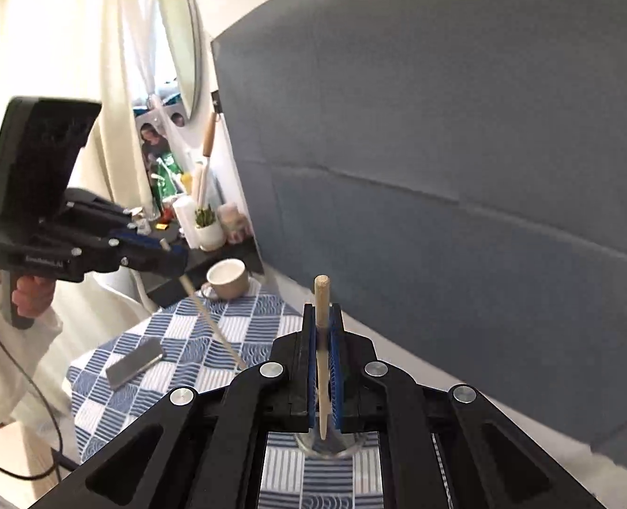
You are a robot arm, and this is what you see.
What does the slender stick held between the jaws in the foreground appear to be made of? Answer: Light-coloured wood
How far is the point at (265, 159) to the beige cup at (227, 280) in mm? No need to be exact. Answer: 298 millimeters
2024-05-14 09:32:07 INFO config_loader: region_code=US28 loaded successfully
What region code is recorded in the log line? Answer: The recorded region code is US28.
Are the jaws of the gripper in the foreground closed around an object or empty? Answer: The jaws are closed around a slender stick.
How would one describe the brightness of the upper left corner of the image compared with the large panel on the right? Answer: The upper left corner is considerably brighter than the panel on the right.
